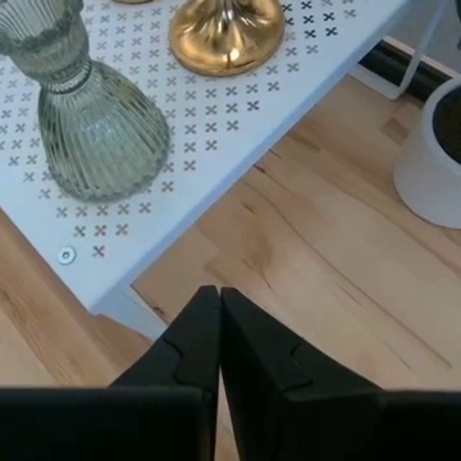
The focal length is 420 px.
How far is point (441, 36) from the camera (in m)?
0.331
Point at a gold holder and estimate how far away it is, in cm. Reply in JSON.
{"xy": [226, 33], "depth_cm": 22.6}
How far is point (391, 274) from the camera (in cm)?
33.0
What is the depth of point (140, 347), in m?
0.343
